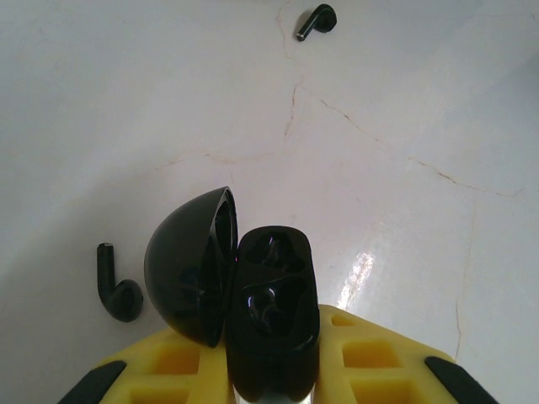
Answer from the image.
Taking the black hook-shaped earbud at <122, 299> as reference, the black case at <206, 281> appears on the right side in the photo.
With the black hook-shaped earbud as reference, camera depth of the black case at <206, 281>: closer.
